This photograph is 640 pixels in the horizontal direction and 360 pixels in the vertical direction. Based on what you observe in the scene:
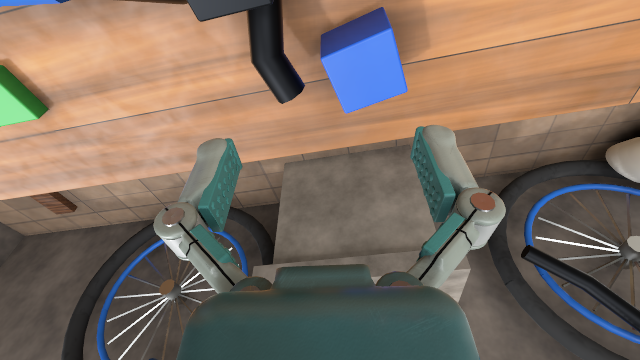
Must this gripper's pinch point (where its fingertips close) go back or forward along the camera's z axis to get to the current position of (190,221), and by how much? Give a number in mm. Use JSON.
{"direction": "back", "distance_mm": 30}

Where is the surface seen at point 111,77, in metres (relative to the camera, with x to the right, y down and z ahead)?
(-0.198, -0.097, 0.281)

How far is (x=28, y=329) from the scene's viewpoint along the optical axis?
147.4 centimetres

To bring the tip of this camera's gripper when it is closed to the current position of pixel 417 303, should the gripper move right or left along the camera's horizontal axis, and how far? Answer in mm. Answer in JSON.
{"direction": "right", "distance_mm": 17}

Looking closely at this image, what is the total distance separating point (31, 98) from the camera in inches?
11.44

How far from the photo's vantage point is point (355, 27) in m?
0.23

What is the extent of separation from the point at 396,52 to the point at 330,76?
0.05 m

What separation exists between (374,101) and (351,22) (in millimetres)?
65

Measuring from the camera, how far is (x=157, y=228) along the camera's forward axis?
0.09 metres

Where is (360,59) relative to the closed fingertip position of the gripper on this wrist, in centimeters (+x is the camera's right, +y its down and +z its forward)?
(2.9, -7.6, 10.2)

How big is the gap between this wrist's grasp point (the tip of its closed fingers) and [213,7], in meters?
0.13

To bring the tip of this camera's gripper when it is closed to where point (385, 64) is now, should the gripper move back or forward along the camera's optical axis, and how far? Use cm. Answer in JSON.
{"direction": "forward", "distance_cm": 10.5}

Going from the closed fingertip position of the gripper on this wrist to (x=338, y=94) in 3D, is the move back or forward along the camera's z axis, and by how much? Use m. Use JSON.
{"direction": "forward", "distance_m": 0.124}

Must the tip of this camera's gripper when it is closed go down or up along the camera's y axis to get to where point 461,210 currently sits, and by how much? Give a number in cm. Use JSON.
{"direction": "down", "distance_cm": 2.3}

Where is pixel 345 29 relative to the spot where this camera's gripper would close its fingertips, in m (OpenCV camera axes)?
(0.019, -0.106, 0.116)

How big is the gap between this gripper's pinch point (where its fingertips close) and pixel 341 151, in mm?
1288

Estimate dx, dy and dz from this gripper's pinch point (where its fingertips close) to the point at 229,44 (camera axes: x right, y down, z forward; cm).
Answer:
(-8.0, -10.4, 13.8)

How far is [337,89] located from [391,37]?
5.5cm

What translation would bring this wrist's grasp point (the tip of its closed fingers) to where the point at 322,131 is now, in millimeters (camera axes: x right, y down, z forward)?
(1, -40, 209)

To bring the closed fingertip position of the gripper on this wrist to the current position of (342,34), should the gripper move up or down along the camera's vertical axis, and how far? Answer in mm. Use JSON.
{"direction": "up", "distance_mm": 100}
